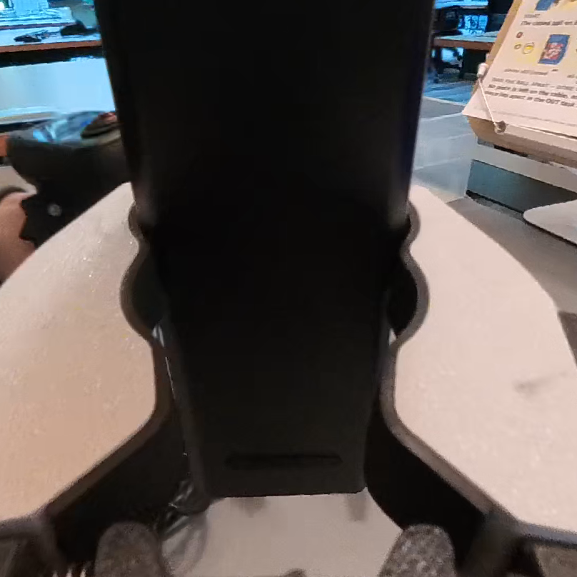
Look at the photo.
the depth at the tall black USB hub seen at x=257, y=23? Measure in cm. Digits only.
8
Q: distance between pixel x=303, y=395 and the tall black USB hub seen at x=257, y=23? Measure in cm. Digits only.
8
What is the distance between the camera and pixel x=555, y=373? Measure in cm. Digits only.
8
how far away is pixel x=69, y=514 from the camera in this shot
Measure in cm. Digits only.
7
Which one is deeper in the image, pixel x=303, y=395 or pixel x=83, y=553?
pixel x=303, y=395
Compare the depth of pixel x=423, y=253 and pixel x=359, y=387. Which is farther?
pixel x=359, y=387
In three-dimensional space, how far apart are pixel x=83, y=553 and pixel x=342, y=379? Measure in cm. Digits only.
7
